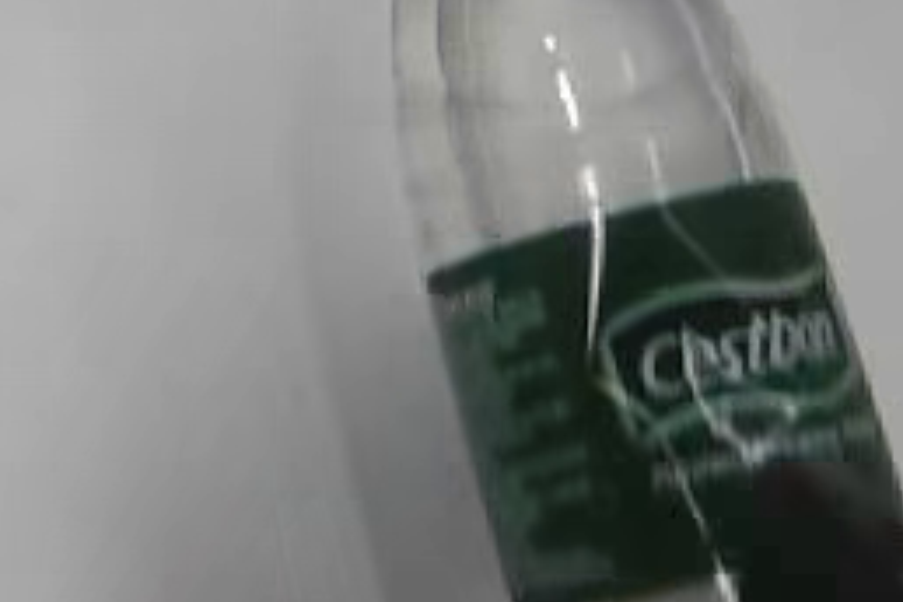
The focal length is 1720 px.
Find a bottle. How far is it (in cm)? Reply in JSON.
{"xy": [645, 337], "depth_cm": 24.7}
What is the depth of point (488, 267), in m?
0.257
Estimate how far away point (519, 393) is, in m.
0.253
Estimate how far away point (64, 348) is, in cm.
29.1
